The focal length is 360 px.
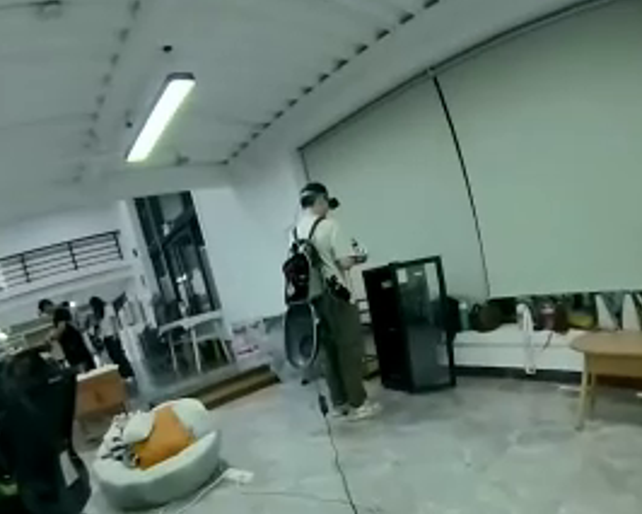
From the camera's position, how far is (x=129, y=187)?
3886 millimetres

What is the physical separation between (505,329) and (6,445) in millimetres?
3287

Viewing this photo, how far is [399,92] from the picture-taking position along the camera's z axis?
11.279 feet

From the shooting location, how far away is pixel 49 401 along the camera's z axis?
3.771 feet

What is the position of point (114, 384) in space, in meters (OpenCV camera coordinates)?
(-1.960, 1.118, 2.960)

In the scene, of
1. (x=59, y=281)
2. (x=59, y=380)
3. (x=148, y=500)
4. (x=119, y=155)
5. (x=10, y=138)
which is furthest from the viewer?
(x=59, y=281)

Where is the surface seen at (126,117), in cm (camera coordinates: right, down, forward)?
(-151.7, -125.9, 288.9)

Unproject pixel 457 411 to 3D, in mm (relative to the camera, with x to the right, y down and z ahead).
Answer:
(942, 953, 2264)

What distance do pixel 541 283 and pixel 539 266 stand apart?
0.415ft

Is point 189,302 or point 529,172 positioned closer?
point 529,172

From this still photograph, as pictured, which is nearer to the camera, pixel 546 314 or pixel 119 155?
pixel 546 314

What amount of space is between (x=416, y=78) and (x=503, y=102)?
0.777 metres

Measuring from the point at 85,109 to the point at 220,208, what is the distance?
8.644ft

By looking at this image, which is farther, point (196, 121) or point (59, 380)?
point (196, 121)

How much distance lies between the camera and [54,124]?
2.493 meters

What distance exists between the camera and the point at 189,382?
382.9 centimetres

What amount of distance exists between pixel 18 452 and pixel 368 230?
11.292ft

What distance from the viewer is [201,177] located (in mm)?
4527

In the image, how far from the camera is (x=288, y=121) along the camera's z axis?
13.211 ft

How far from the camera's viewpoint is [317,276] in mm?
2478

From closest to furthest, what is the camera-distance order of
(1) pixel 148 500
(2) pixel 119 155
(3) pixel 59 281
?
(1) pixel 148 500, (2) pixel 119 155, (3) pixel 59 281

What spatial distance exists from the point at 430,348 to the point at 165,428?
204.6cm

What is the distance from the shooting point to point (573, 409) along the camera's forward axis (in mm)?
1968
